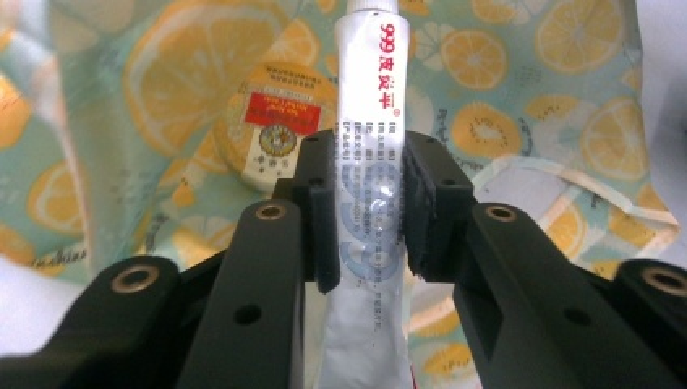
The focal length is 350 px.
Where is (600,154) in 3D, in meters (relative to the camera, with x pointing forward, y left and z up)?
(0.219, -0.161, 0.025)

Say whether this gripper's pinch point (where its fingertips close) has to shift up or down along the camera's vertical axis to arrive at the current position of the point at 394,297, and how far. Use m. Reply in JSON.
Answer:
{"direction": "down", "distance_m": 0.031}

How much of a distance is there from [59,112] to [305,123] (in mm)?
106

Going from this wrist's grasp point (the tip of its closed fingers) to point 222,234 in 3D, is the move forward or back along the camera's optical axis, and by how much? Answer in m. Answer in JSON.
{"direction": "forward", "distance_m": 0.068}

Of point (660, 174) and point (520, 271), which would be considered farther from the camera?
point (660, 174)

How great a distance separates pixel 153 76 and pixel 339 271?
7.3 centimetres

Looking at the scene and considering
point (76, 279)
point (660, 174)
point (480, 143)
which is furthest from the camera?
point (660, 174)

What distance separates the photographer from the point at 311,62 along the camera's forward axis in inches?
8.51

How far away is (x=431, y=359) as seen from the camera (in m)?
0.18

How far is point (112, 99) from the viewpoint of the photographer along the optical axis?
0.307ft

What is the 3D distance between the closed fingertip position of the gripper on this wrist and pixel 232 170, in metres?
0.09

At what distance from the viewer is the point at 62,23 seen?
8.2 centimetres

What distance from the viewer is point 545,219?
219mm

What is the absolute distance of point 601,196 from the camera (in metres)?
0.22

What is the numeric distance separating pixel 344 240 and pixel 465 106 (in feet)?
0.57

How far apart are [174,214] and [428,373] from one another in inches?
5.96

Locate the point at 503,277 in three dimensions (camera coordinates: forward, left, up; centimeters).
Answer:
(6.3, -2.9, -1.5)

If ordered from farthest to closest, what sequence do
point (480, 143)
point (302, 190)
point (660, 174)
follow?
point (660, 174) > point (480, 143) > point (302, 190)

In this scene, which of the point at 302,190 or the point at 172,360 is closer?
the point at 172,360

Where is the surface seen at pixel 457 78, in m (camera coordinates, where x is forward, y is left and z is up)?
(0.233, -0.076, 0.077)

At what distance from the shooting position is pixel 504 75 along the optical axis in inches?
9.44

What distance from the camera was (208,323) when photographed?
5.3 cm

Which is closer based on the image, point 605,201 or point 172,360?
point 172,360

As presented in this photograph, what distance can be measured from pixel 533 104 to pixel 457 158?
7.2 centimetres

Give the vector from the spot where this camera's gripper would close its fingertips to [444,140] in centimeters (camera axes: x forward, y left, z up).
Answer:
(11.1, -5.8, 2.9)

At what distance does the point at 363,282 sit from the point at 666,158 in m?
0.29

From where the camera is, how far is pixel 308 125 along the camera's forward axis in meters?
0.18
